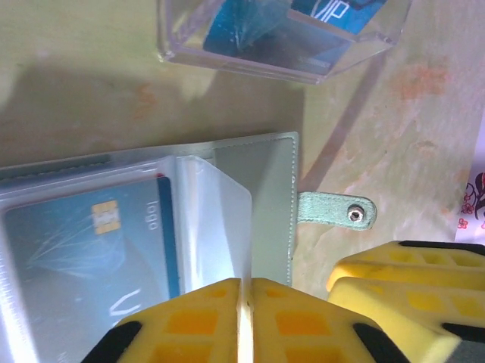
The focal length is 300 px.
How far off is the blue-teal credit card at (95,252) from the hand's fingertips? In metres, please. 0.053 m
